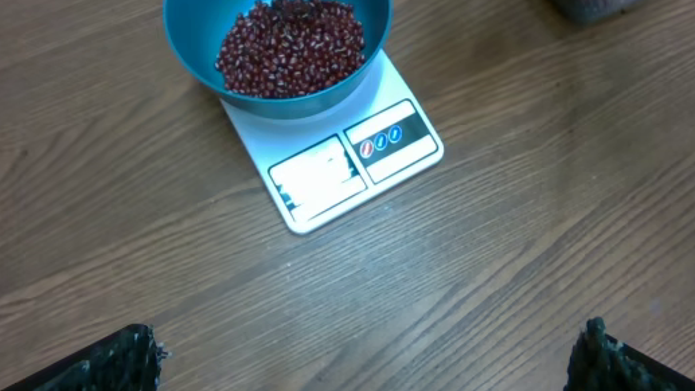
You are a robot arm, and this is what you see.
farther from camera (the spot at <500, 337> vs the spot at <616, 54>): spot at <616, 54>
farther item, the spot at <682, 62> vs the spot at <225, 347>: spot at <682, 62>
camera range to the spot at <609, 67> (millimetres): 423
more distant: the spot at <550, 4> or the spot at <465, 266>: spot at <550, 4>
